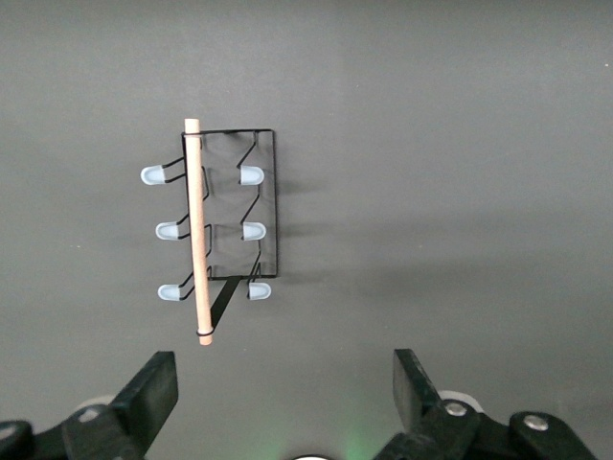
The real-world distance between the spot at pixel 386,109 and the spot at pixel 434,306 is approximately thirty-two centimetres.
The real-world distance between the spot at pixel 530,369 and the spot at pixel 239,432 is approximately fifty-three centimetres.
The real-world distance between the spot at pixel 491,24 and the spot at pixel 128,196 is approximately fifty-eight centimetres.
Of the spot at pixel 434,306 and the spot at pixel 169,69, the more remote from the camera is the spot at pixel 434,306.
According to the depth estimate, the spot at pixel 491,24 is fifty centimetres from the camera.
